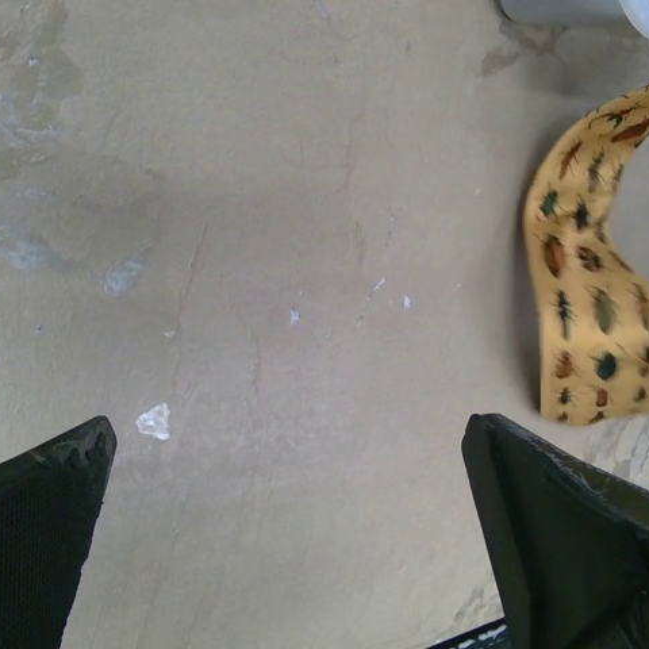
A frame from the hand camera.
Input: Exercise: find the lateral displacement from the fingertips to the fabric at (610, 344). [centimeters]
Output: It's 17.7 centimeters right.
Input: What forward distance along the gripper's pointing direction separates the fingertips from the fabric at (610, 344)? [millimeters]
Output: 148 millimeters forward.
